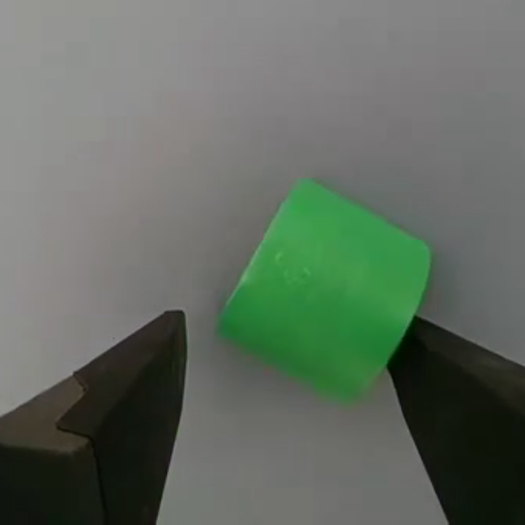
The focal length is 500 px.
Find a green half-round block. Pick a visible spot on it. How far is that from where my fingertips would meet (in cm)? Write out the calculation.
Where the fingertips would meet: at (289, 339), depth ≈ 11.0 cm
Green half-round block: at (319, 313), depth ≈ 8.6 cm
Forward = object depth − fingertip depth = 8.6 − 11.0 = -2.4 cm
Right of the fingertips ≈ 0.3 cm
Down from the fingertips ≈ -0.8 cm
Total distance = √(forward² + right² + down²) = √((-2.4)² + 0.3² + (-0.8)²) = 2.5 cm
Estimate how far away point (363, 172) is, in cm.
9.7
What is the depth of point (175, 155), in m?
0.10
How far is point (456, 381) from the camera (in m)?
0.08
